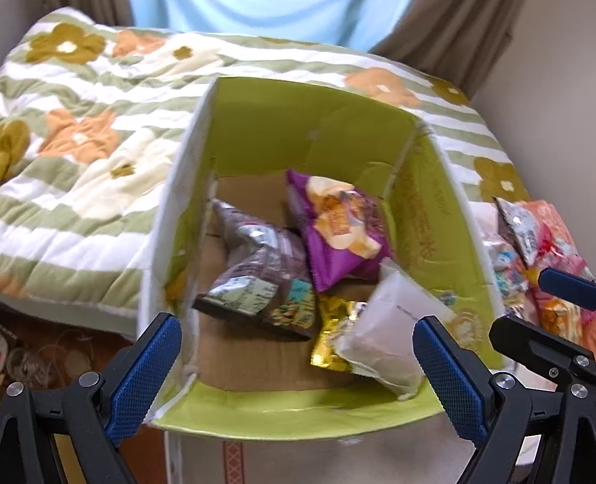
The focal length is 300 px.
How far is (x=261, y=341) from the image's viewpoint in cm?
26.7

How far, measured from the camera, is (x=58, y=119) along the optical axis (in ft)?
1.781

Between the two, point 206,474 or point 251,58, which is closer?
point 206,474

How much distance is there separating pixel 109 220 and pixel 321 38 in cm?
121.4

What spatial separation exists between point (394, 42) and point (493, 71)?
0.523 meters

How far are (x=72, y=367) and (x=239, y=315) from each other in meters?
0.987

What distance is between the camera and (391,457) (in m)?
0.239

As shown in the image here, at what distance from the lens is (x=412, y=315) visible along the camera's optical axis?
217mm

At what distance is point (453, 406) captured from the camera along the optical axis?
0.076 metres

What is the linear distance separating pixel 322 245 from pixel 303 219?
0.039 meters

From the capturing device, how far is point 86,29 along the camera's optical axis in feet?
2.233

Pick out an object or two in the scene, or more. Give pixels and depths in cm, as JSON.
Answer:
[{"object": "white packet", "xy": [391, 332], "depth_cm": 20.8}, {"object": "purple snack bag", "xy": [338, 229], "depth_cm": 27.2}, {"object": "green-striped flower quilt", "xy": [54, 141], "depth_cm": 52.4}, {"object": "dark brown bag", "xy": [259, 278], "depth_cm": 22.1}, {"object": "gold packet", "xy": [330, 341], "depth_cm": 22.1}]

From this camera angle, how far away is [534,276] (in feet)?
1.117

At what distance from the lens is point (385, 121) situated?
0.331m

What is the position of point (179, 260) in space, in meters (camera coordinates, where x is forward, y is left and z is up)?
(0.214, 0.089, -0.014)

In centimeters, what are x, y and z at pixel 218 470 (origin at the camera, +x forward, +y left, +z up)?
(20.9, 7.2, -20.8)

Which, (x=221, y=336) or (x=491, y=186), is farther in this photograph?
(x=491, y=186)

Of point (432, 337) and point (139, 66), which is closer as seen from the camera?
point (432, 337)
